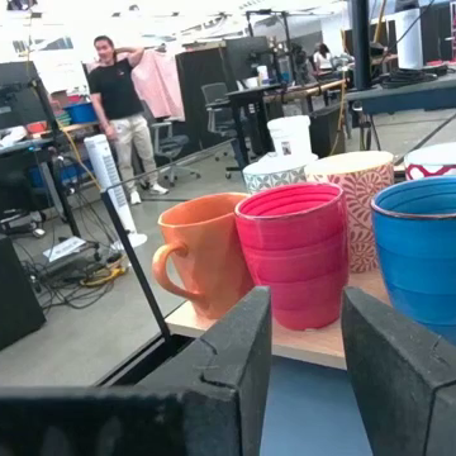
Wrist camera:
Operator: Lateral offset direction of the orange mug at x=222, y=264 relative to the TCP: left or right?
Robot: left
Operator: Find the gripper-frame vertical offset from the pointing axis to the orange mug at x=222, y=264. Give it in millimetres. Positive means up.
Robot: -87
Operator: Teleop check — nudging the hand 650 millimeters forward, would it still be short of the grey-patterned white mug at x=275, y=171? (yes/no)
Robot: no
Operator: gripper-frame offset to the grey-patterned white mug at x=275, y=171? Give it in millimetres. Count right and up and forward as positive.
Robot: [-5, -30, 321]
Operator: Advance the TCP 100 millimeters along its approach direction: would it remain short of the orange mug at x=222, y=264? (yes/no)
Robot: yes
